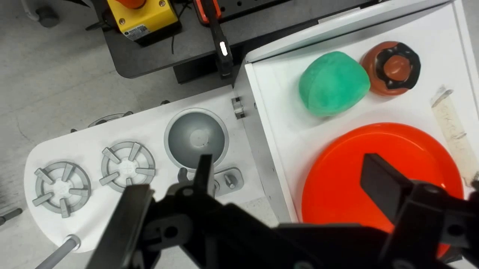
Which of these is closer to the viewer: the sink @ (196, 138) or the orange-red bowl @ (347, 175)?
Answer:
the orange-red bowl
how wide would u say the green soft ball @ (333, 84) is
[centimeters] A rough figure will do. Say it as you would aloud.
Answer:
six centimetres
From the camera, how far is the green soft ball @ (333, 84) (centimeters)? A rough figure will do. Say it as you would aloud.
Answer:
twenty-six centimetres
